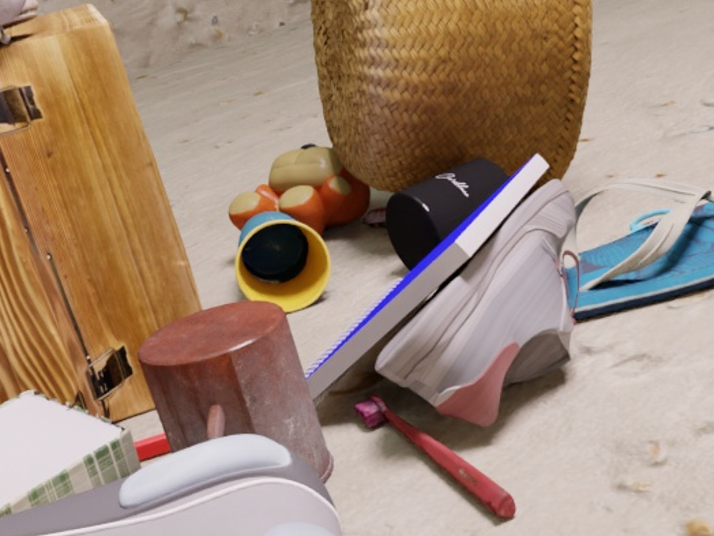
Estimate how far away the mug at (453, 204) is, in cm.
103.8
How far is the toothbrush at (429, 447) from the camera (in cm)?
73.1
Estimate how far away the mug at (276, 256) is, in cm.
108.3
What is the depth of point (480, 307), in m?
0.771
